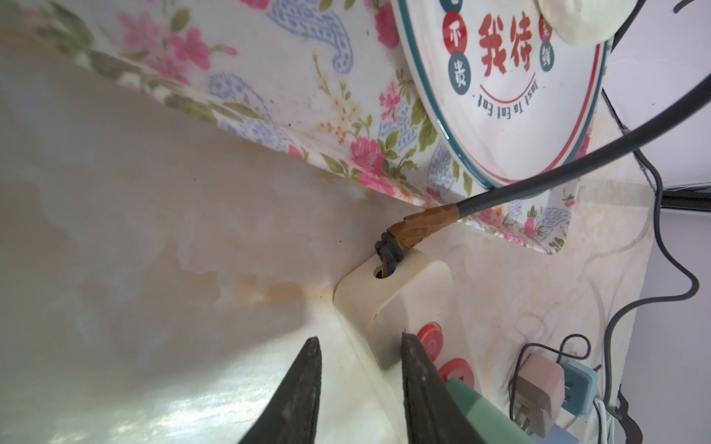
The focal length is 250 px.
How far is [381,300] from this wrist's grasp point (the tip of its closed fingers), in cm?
2.1

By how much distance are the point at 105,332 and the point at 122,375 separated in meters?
0.014

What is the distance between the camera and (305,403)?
0.071 m

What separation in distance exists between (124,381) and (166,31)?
0.098m

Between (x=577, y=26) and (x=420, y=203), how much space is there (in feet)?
0.484

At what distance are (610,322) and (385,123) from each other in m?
0.499

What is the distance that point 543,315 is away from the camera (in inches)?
9.73

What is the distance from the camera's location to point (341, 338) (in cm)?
11.8

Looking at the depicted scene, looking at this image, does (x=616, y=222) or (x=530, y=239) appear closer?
(x=530, y=239)

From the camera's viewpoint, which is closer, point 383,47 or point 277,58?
point 277,58

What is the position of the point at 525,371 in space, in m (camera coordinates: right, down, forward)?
(0.149, 0.131, 0.220)

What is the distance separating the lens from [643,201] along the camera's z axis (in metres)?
0.414

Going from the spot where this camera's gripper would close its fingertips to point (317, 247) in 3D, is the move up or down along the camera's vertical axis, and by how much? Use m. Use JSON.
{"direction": "up", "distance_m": 0.037}

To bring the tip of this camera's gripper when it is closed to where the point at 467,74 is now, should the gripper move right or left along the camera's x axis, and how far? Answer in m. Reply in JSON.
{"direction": "right", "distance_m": 0.058}

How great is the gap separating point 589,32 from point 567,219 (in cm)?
12.8

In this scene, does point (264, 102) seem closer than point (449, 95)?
Yes

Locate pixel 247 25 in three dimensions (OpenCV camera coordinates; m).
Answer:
(-0.035, -0.056, 0.079)

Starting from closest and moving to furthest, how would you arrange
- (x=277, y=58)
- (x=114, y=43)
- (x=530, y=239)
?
(x=114, y=43) → (x=277, y=58) → (x=530, y=239)

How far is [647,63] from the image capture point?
0.266 m

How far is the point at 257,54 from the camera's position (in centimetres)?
8.1

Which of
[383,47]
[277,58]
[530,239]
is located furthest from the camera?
[530,239]

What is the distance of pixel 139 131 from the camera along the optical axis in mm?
71

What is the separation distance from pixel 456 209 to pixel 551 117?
0.419 ft

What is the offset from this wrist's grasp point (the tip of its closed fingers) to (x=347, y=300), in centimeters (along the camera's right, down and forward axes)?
(-0.4, -1.7, 0.8)

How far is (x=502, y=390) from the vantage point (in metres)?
0.218

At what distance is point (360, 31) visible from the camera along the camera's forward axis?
0.325 ft

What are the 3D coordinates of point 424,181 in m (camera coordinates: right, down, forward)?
(0.035, -0.016, 0.131)
